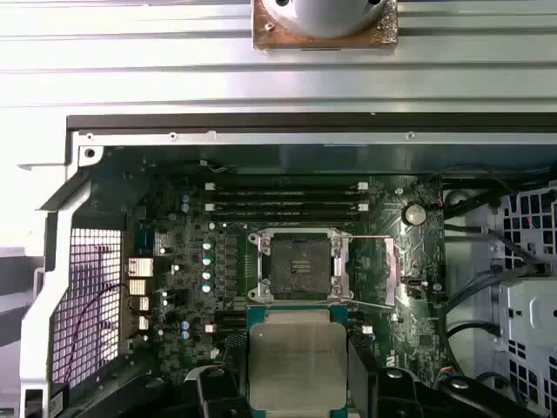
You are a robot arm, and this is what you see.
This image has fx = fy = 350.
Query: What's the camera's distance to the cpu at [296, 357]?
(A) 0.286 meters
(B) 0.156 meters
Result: (B)
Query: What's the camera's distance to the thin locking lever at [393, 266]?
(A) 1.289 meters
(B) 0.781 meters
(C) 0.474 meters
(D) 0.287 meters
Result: (D)
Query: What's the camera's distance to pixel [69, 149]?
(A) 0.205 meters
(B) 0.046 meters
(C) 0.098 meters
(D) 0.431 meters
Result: (A)
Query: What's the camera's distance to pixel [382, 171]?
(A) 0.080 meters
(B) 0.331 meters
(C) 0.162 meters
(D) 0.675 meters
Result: (B)
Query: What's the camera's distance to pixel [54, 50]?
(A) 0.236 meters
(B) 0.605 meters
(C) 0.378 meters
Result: (C)
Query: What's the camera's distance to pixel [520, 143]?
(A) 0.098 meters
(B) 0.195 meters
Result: (B)
